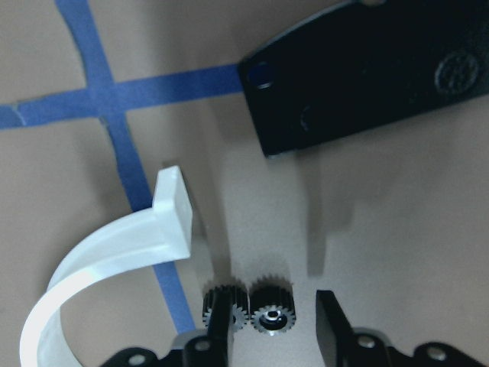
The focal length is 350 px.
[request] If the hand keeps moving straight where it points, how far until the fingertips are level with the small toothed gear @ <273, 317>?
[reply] approximately 0.007 m
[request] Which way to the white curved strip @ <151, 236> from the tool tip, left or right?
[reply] left
